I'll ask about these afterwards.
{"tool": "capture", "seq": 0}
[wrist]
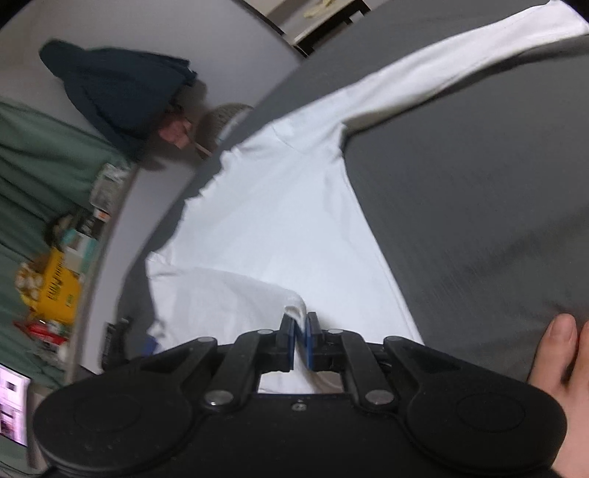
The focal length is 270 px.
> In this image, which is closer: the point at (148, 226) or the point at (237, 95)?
the point at (148, 226)
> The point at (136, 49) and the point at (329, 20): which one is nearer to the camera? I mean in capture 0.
the point at (329, 20)
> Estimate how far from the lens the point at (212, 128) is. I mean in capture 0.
1.63 metres
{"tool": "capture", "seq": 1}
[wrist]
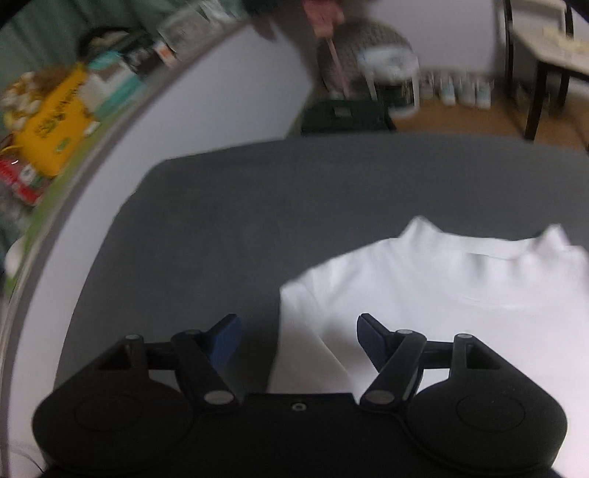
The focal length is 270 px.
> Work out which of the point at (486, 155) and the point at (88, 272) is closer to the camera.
the point at (486, 155)
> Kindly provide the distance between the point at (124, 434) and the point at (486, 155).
0.42 metres
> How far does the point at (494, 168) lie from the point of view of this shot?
0.28 metres
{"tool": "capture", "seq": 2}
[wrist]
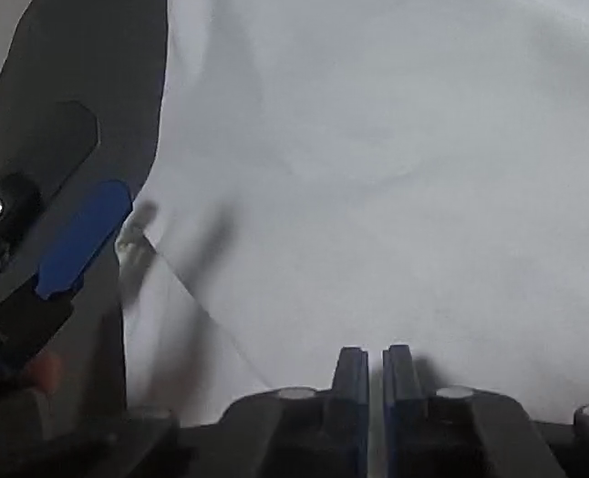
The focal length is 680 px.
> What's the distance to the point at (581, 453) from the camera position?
0.08 metres
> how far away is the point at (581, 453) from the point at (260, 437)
0.04 metres
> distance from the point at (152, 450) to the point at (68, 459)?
0.01 metres
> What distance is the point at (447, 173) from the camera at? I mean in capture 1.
0.30 metres
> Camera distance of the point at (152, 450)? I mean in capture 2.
0.08 metres
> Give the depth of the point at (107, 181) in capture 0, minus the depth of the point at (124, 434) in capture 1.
1.16 metres
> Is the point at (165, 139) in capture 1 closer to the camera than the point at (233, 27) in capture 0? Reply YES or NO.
YES
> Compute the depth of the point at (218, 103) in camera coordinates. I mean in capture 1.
0.85 metres
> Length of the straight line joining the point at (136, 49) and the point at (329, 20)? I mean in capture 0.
1.16 metres
